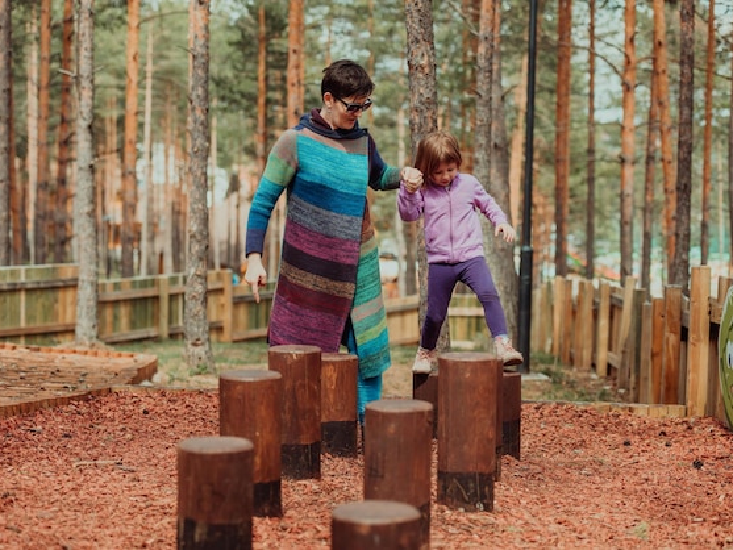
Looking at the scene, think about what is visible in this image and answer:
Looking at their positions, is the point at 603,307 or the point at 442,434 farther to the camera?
the point at 603,307

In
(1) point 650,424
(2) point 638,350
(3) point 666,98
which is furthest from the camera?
(3) point 666,98

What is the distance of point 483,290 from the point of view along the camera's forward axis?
5746 mm

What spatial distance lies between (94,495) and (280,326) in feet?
4.24

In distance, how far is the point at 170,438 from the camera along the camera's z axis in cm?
670

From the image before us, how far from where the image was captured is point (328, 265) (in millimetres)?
5523

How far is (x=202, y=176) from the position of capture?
13.3 meters

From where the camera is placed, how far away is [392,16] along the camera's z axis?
3450cm

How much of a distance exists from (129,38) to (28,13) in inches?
641

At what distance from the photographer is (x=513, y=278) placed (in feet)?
57.5

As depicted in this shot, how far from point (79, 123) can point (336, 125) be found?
986cm

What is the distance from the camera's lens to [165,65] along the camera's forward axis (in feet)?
153

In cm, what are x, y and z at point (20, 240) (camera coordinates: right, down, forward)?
(-1029, -104, 3163)

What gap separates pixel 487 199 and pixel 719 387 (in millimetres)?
2913

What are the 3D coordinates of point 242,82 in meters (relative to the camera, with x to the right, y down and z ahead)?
(-4.48, -6.98, 38.50)

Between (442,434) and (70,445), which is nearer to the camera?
(442,434)

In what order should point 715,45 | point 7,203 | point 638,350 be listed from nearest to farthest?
point 638,350, point 7,203, point 715,45

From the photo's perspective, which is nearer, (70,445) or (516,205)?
(70,445)

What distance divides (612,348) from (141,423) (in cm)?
884

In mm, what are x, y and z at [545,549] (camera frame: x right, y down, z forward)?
(732, 1122, 4352)

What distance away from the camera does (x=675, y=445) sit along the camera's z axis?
6.99 m

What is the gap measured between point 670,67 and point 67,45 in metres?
23.2

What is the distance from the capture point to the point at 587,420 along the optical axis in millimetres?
7786
